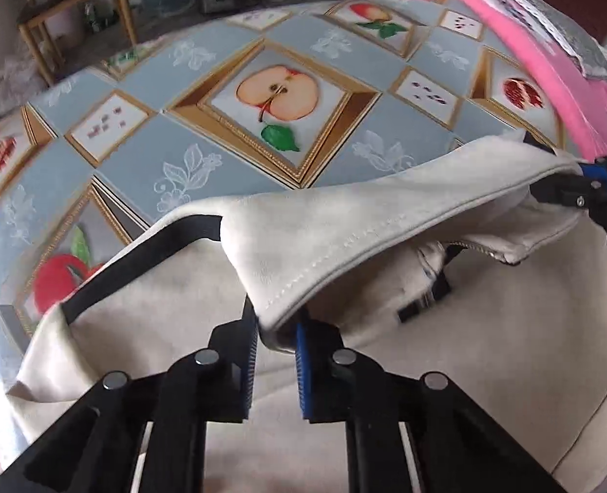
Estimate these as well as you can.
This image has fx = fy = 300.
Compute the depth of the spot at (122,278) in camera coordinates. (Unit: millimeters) ~142 millimetres.
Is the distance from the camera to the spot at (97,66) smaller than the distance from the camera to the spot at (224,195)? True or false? False.
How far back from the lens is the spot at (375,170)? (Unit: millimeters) ~204 millimetres.
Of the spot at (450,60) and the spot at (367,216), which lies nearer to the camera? The spot at (367,216).
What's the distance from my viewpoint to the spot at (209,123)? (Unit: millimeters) ~203 millimetres.
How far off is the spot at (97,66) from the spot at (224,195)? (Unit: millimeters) ~233 millimetres.
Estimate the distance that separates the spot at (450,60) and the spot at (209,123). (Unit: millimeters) ~292 millimetres.
